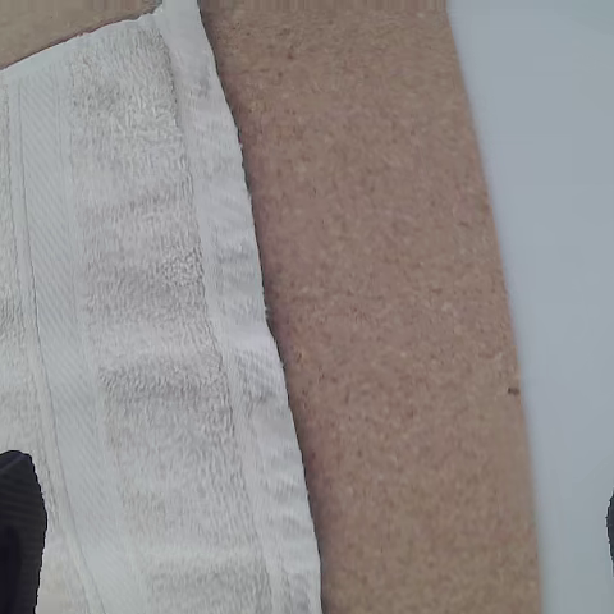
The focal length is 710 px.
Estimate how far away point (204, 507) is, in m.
0.224
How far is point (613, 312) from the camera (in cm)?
21.8
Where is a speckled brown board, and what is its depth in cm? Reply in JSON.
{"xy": [379, 242], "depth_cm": 22.6}
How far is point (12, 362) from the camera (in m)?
0.235
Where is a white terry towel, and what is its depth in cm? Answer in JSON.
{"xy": [94, 339], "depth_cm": 23.2}
